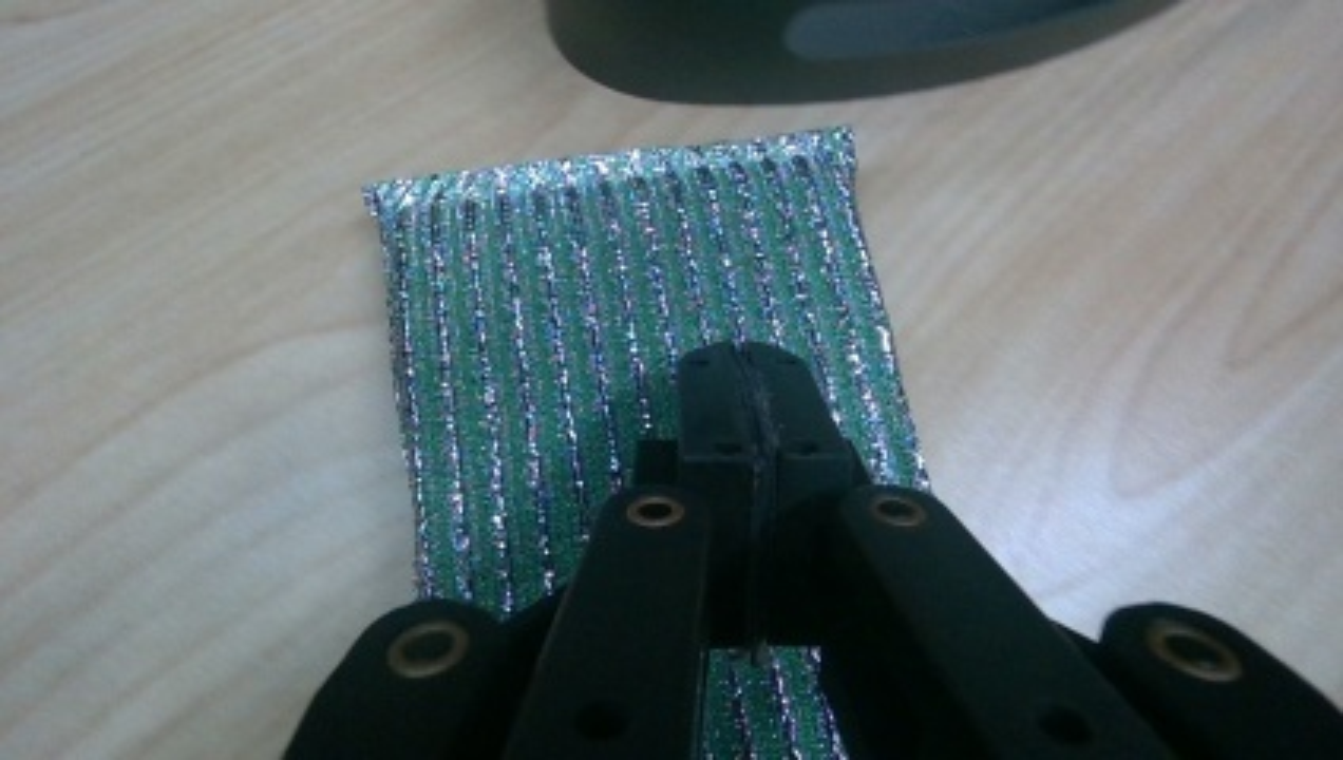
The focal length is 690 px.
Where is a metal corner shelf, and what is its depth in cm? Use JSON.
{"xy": [698, 49], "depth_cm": 13.6}
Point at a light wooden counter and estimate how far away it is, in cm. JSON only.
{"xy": [172, 318], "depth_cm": 12.9}
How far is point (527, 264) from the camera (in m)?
0.134
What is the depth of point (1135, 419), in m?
0.131
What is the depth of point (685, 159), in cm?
14.3
